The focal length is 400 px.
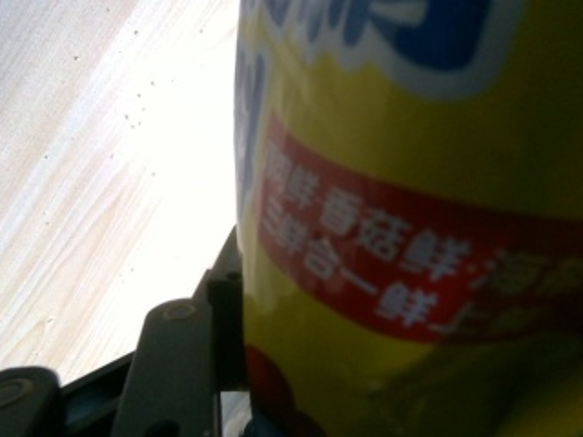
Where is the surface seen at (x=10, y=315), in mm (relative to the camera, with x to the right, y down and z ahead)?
(-177, 62, 257)

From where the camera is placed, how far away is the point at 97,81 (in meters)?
0.22

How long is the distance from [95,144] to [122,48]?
5.8 cm

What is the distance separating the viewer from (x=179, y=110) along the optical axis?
27.9 centimetres

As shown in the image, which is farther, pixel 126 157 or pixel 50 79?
pixel 126 157

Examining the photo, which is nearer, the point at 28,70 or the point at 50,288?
the point at 28,70

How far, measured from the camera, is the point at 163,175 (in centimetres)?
30.3

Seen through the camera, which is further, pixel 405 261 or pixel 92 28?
pixel 92 28

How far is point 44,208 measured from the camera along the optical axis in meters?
0.23

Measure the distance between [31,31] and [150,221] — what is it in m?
0.17

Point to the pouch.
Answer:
(470, 228)

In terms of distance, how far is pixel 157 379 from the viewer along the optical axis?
0.202 feet

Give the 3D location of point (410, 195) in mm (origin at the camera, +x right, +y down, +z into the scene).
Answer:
(15, -3, 49)

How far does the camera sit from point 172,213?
0.34 meters

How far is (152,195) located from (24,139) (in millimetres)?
110

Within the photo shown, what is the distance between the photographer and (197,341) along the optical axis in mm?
71

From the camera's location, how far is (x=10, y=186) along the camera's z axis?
20.8 cm

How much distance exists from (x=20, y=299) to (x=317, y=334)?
0.26 metres
